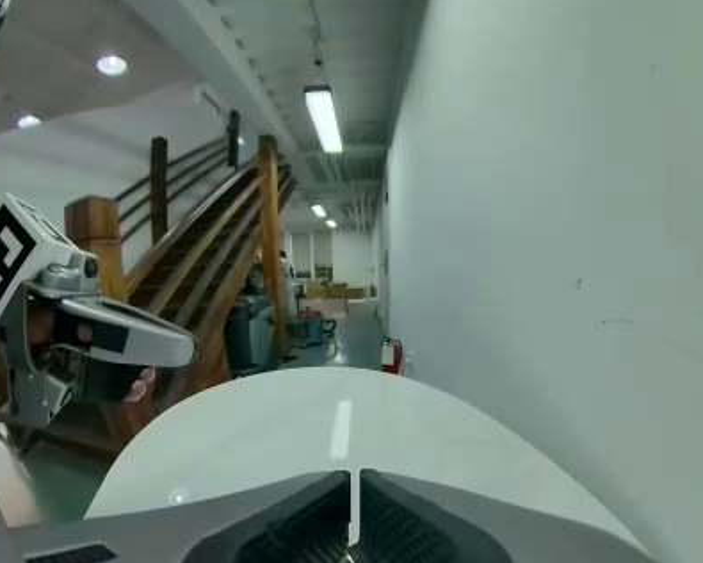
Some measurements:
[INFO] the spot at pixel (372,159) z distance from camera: 361 centimeters
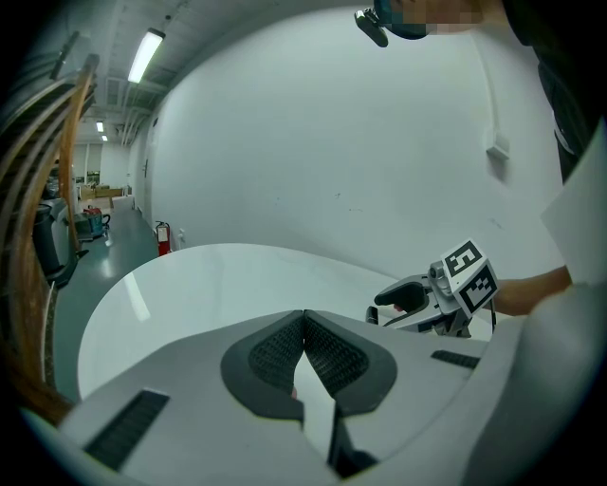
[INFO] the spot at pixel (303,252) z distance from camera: 49 centimeters
